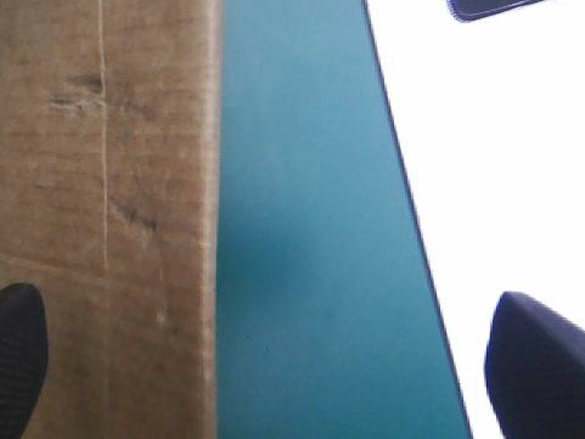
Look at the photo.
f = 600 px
How far does point x=266, y=34 lie from the point of view of this shot (cm)? Answer in a sentence.
From where the picture was taken, point x=266, y=34 is about 22.1 centimeters away.
How far does point x=328, y=56 lie from the point of view of this shot (cm)? Answer in a sentence.
From where the picture was taken, point x=328, y=56 is about 22.5 centimeters away.
How far does point x=287, y=128 lie from the point of view of this shot (cm)? Answer in a sentence.
From where the picture was taken, point x=287, y=128 is about 22.6 centimeters away.
How far does point x=572, y=55 lie from the point of view of this shot (cm)? Answer in a sentence.
From where the picture was taken, point x=572, y=55 is about 23.8 centimeters away.
How far does point x=336, y=225 lie from the point of view of this shot (cm)? Answer in a sentence.
From where the picture was taken, point x=336, y=225 is about 23.2 centimeters away.
